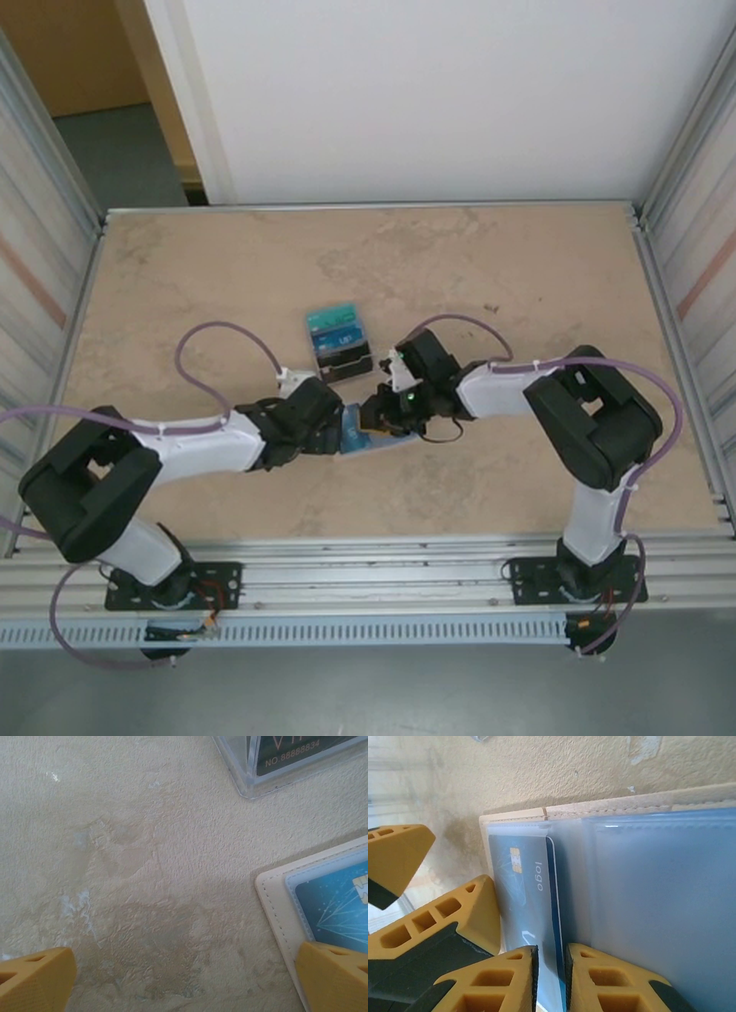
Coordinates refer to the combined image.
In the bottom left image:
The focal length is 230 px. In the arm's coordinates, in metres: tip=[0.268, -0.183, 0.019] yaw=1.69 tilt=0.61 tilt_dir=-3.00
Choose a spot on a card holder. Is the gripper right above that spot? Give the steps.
Card holder: pixel (276, 908)
Where the gripper would land: (184, 952)
Offset right in the image ≈ 0.041 m
Offset up in the image ≈ 0.019 m
Image right, in the arm's axes = (cos(yaw), sin(yaw)) = (cos(1.69), sin(1.69)) = (-0.119, 0.993)
Image up, in the arm's axes = (-sin(yaw), cos(yaw)) = (-0.993, -0.119)
Move = offset right · image right + offset up · image up = 0.041 · (-0.119, 0.993) + 0.019 · (-0.993, -0.119) = (-0.024, 0.038) m
Goal = tip + move = (0.268, -0.183) + (-0.024, 0.038) = (0.244, -0.145) m
Length of the move = √((-0.024)² + 0.038²) = 0.045 m
Lined up (within 0.02 m)? 0.045 ≥ 0.02, so no
